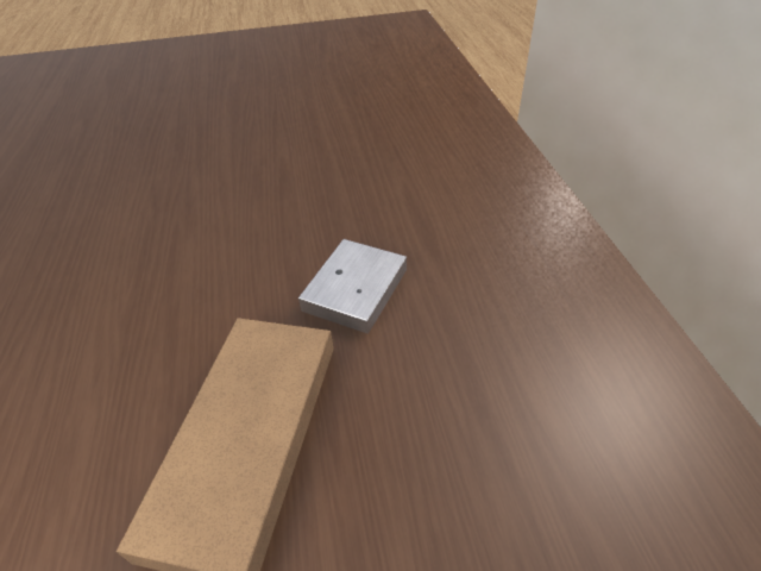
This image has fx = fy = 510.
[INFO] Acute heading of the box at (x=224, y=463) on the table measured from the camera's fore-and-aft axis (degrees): 14
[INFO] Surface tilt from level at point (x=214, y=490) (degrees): 0
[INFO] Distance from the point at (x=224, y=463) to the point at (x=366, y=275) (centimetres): 20.6
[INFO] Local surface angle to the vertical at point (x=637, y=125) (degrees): 0
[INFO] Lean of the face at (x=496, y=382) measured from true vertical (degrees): 90
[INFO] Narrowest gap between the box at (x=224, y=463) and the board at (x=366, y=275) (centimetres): 2.7
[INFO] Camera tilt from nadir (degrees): 44
